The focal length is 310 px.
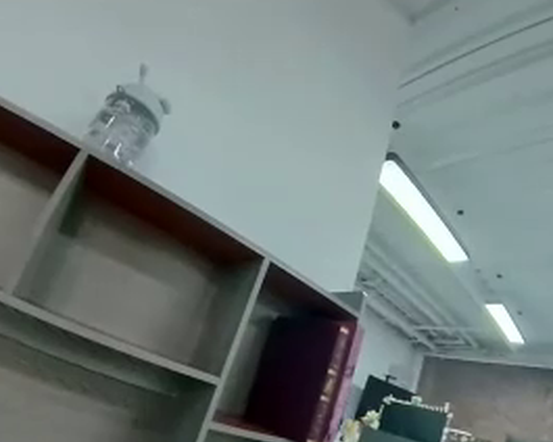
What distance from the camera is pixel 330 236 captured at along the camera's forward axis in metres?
0.806

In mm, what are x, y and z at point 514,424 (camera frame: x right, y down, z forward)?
(3714, 2814, 3505)

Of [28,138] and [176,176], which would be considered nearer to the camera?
[28,138]

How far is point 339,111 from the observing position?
37.24 inches

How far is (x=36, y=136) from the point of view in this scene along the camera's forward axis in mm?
381

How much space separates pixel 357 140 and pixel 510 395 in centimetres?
526.3

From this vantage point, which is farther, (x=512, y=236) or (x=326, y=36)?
(x=512, y=236)

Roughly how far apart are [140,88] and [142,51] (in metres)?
0.219

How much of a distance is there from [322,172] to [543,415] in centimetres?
535.4

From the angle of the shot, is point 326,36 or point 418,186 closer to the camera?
point 326,36

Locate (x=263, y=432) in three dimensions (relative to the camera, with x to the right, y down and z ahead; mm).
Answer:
(-17, 347, 443)

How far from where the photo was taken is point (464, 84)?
1.742 meters

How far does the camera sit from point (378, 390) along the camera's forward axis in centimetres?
394.2

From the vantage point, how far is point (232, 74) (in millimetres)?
739

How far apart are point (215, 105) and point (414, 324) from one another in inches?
190.55

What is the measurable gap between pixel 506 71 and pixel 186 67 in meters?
1.774

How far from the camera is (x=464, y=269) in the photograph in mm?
3131

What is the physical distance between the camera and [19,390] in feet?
1.119

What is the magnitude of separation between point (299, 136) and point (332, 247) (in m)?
0.292

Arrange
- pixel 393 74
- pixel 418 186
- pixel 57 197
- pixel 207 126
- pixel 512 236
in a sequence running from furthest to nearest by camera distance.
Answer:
pixel 512 236, pixel 418 186, pixel 393 74, pixel 207 126, pixel 57 197

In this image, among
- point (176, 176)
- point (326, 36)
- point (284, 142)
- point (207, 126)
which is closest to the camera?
point (176, 176)

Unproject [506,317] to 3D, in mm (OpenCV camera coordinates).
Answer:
(2577, 939, 3001)

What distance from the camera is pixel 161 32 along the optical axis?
2.146 ft
